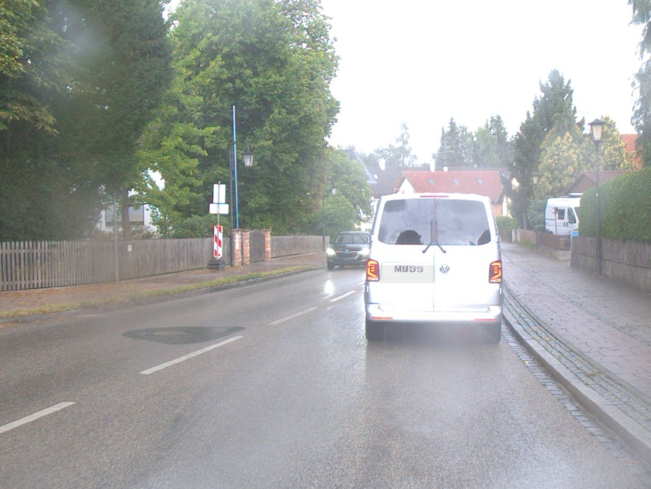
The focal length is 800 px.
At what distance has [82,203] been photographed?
19.2 meters

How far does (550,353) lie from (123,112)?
39.9 ft

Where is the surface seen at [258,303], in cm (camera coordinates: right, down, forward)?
(-137, 114, 1659)

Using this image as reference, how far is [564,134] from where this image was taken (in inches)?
1934

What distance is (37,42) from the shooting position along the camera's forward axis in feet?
48.9

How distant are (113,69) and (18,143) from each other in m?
2.62

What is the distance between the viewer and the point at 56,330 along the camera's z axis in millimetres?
12010

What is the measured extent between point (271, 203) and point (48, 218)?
19.7 meters

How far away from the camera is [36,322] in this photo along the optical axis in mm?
12970

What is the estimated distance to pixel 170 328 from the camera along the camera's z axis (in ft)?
40.0

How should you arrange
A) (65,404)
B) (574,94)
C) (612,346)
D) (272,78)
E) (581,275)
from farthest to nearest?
(574,94) → (272,78) → (581,275) → (612,346) → (65,404)

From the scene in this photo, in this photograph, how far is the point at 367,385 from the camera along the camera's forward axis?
783 cm

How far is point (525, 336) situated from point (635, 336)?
1.48 meters

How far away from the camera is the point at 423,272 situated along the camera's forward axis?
398 inches

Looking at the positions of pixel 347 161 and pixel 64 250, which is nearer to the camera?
pixel 64 250

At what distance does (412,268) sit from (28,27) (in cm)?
891

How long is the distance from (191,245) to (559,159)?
1164 inches

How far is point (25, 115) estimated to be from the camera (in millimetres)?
15582

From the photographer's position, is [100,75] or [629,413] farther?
[100,75]

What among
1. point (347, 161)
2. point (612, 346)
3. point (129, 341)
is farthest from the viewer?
point (347, 161)

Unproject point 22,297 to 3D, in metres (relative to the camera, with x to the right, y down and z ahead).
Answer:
(-6.07, 1.01, 16.47)

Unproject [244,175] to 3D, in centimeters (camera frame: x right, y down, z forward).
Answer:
(-357, -292, 3575)

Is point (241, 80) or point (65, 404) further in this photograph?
point (241, 80)
